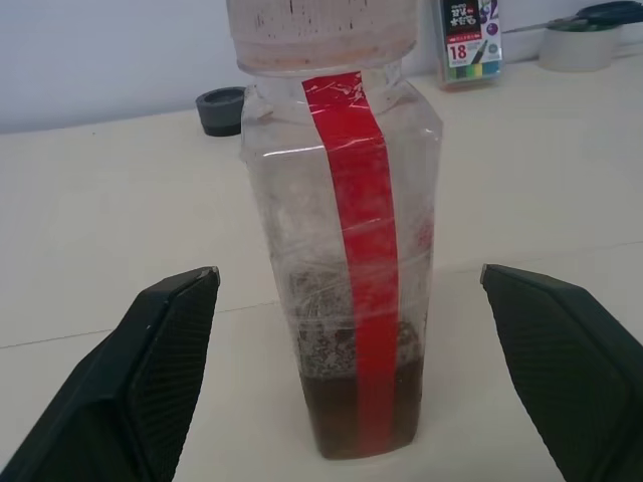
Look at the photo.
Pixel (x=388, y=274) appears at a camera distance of 10 cm.
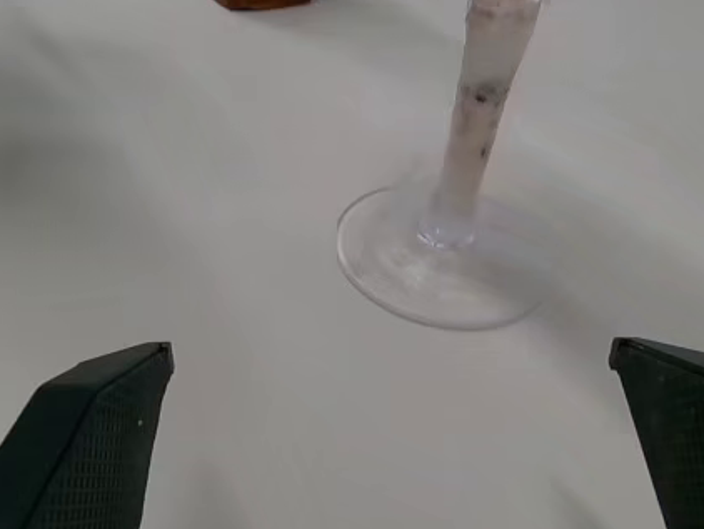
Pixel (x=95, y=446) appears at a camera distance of 7 cm.
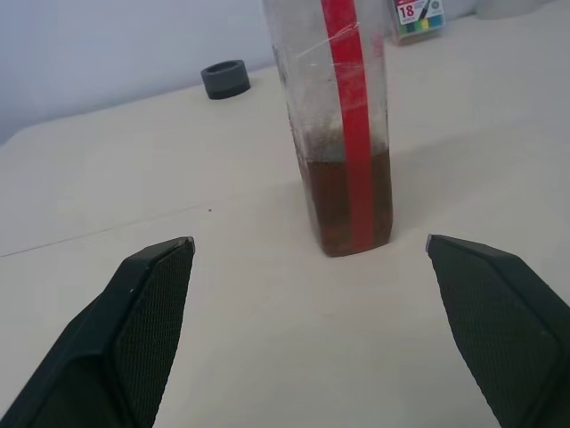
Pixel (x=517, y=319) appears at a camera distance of 6 cm.
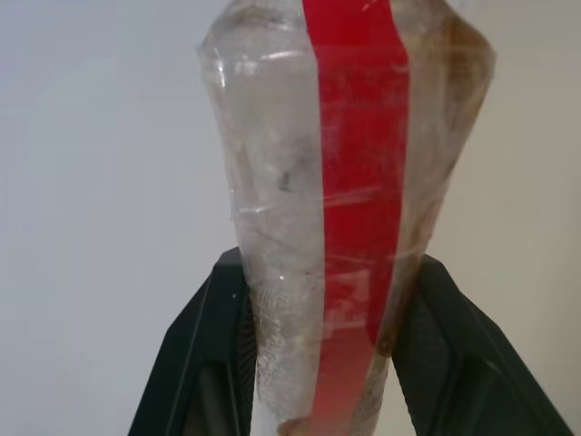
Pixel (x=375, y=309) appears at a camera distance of 7 cm.
